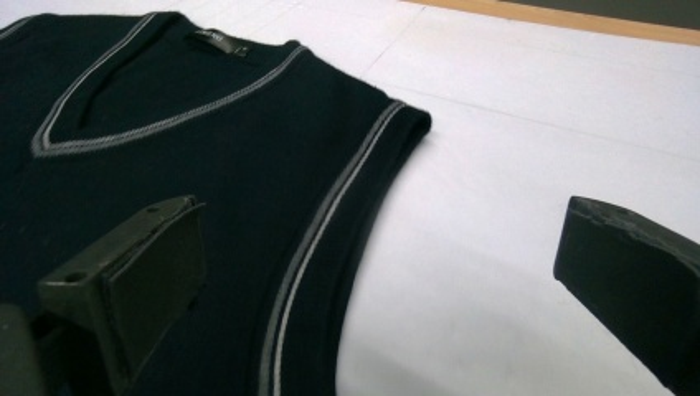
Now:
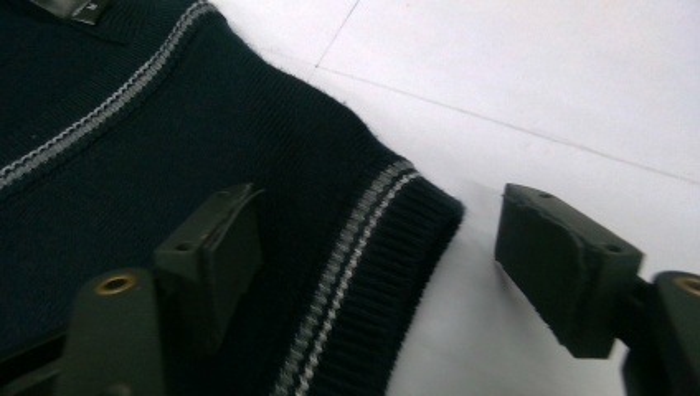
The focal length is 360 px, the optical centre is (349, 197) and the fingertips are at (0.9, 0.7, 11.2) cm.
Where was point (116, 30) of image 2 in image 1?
[255, 59]
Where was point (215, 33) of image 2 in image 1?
[310, 58]
